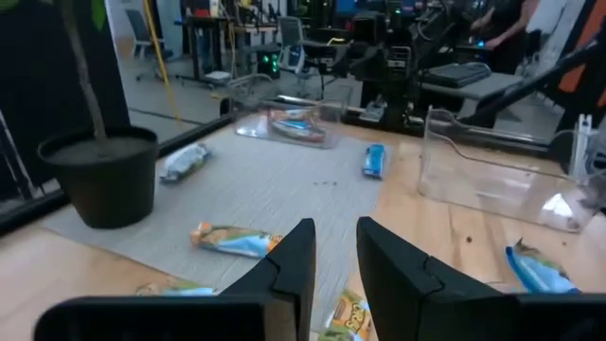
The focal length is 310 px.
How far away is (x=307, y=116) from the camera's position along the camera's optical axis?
0.626m

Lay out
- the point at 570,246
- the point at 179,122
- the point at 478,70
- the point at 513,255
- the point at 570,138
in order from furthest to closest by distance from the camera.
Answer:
the point at 179,122 > the point at 478,70 > the point at 570,138 > the point at 570,246 > the point at 513,255

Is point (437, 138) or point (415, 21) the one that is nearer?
point (437, 138)

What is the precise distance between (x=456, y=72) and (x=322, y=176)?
848 mm

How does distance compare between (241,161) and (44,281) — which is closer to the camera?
(44,281)

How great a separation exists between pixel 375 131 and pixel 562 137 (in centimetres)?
38.1

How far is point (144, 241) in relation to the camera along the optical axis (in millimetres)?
353

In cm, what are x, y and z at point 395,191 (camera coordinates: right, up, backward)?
(14.6, -3.0, -49.8)

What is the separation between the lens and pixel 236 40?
3942 millimetres

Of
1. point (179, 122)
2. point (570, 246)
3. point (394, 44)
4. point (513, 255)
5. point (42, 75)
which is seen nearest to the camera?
point (513, 255)

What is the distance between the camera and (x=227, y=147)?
0.607 m

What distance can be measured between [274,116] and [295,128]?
0.172ft

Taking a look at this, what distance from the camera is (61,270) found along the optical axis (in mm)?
306

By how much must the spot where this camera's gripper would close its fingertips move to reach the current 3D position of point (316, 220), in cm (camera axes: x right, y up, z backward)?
(0.5, -4.4, -30.4)

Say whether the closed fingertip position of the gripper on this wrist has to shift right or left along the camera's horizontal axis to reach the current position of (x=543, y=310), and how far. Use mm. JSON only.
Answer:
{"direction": "right", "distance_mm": 18}

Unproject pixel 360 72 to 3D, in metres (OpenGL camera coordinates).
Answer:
(0.096, 0.177, -0.535)

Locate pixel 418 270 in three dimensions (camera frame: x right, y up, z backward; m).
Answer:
(0.025, -0.021, -0.068)

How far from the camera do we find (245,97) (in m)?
0.646

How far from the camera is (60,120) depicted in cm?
159.5

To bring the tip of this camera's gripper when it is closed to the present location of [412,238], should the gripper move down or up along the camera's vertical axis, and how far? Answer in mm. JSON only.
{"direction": "down", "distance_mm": 64}

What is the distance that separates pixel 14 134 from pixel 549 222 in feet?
6.882

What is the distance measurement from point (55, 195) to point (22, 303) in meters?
0.167

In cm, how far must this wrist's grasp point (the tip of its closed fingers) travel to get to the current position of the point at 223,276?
24.2

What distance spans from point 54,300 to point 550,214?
596 mm

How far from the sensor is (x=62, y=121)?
63.71 inches

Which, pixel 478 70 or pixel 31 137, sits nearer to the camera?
pixel 478 70

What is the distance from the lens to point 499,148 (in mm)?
689
